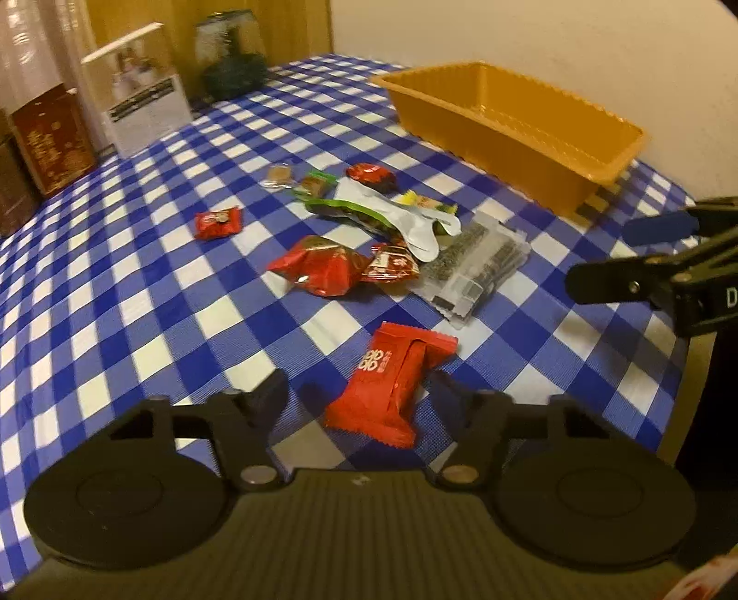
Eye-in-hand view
camera depth of point 229,129: 17 inches.
point 133,50 minus point 421,422 depth: 6 inches.
point 624,387 depth (from camera): 6 inches.
deeper of point 304,449 and point 262,269: Point 262,269.
